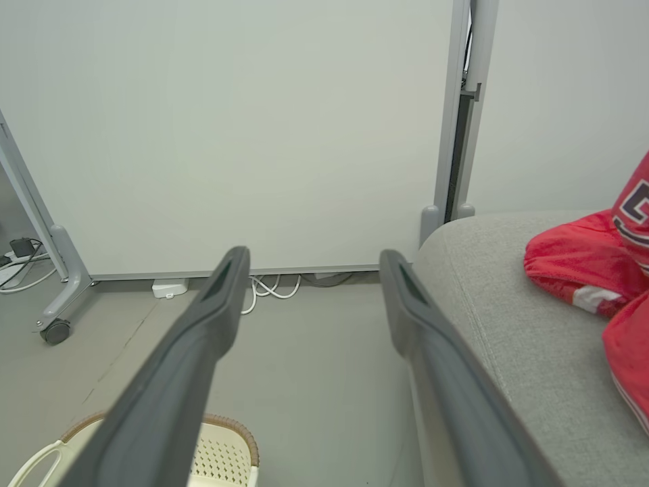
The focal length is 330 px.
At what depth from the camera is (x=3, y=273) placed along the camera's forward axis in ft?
3.56

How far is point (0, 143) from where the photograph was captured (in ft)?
2.38

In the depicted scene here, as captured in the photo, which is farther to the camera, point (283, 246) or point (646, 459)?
point (283, 246)

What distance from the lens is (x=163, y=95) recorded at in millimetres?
666

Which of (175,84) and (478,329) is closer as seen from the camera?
(478,329)

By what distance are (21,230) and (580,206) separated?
6.805ft

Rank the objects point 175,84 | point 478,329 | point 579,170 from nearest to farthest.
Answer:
1. point 478,329
2. point 175,84
3. point 579,170

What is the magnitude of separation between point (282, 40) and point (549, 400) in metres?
0.67

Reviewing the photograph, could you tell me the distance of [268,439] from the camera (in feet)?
1.91

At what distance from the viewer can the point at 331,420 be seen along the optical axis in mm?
605

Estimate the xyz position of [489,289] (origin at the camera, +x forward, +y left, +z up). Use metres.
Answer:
(0.361, -0.179, -0.050)

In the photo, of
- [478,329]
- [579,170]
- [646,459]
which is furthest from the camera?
[579,170]

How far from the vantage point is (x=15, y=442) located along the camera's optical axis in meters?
0.59

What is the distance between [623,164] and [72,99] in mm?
1205

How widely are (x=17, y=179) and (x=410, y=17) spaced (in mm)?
993

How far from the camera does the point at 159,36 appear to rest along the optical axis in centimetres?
61.1

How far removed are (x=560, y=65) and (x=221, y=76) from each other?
65.5 centimetres

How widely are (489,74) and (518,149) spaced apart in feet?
0.58

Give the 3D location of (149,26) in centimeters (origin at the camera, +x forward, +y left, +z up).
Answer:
(60.2, 33.2, 41.3)

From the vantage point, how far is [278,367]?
0.71 metres

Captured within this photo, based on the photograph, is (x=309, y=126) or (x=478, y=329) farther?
(x=309, y=126)

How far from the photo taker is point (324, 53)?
622mm

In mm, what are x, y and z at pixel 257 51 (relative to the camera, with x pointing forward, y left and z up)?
(622, 129, 369)
